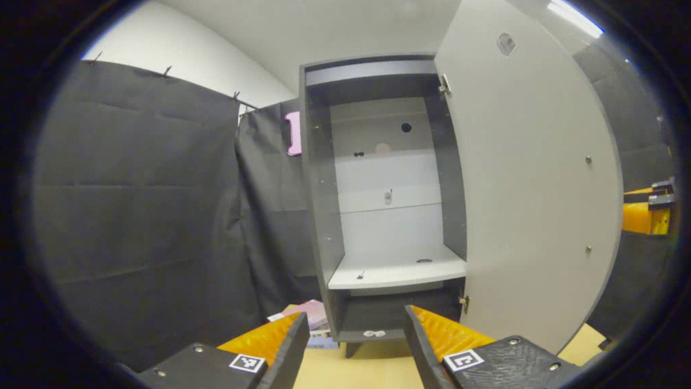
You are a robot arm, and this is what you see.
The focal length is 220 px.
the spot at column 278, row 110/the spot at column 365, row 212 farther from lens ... The spot at column 278, row 110
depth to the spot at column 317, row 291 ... 1084 millimeters
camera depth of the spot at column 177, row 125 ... 844 millimeters
